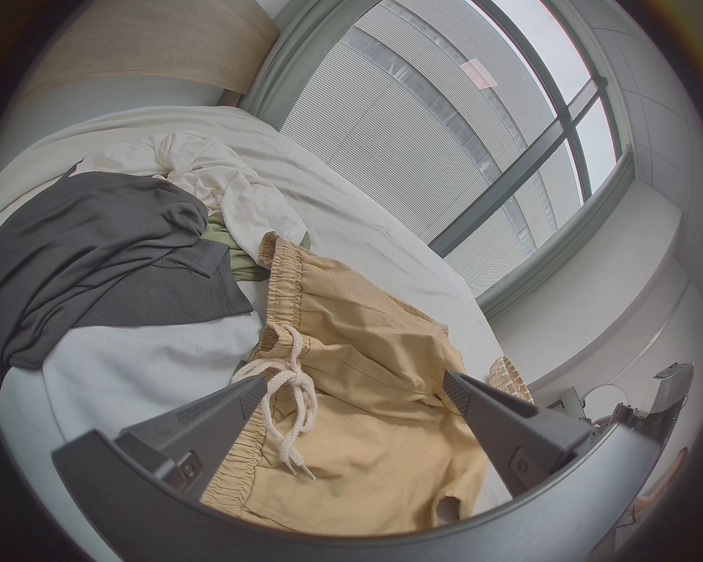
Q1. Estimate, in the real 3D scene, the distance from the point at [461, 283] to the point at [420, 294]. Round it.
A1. 92cm

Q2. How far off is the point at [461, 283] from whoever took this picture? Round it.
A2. 122cm

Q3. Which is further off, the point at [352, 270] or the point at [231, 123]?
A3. The point at [231, 123]

